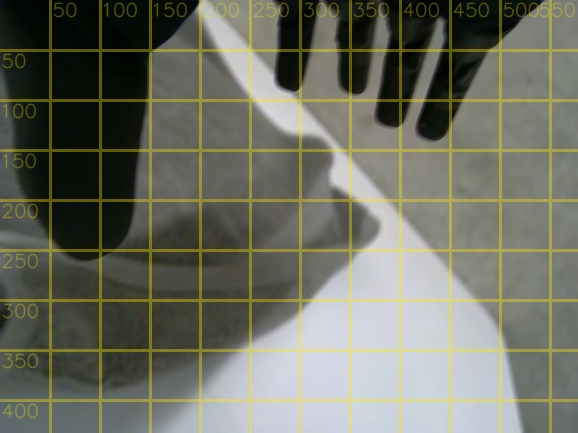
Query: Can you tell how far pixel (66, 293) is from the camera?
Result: About 17.2 cm.
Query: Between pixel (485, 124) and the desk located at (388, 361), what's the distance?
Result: About 44.4 cm.
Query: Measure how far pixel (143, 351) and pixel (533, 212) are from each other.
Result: About 62.3 cm.
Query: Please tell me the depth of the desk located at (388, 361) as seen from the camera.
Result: About 31.6 cm.
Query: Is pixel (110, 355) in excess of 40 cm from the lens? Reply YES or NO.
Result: NO.
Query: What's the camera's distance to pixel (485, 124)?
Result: About 57.5 cm.
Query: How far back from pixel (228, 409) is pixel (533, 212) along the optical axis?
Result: About 38.8 cm.
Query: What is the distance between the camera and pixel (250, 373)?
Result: About 21.0 cm.
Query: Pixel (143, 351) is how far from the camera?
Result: About 17.9 cm.
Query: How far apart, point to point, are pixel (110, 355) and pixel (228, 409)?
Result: About 6.7 cm.
